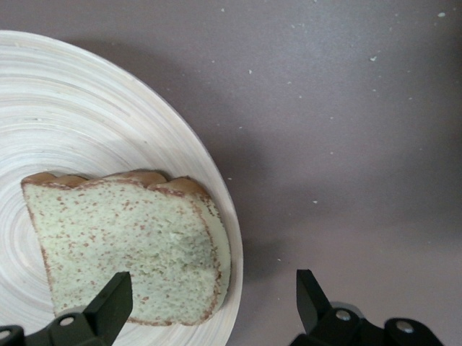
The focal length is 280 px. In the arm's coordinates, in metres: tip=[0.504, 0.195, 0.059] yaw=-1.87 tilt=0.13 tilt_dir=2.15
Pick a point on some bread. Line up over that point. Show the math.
Bread: at (130, 246)
Going straight down, the gripper lands at: (216, 265)
Offset right in the picture ≈ -0.060 m
Offset up in the picture ≈ 0.007 m
Picture right, in the arm's axes = (cos(yaw), sin(yaw)) = (cos(-1.87), sin(-1.87)) = (-0.295, -0.956)
Picture up, in the arm's axes = (-sin(yaw), cos(yaw)) = (0.956, -0.295)
Move = offset right × picture right + offset up × picture up = -0.060 × (-0.295, -0.956) + 0.007 × (0.956, -0.295) = (0.024, 0.055) m
Target = tip + move = (0.504, 0.195) + (0.024, 0.055) = (0.528, 0.250) m
Length of the move = √(0.024² + 0.055²) = 0.060 m
Lined up before moving (within 0.02 m)? 0.060 ≥ 0.02, so no
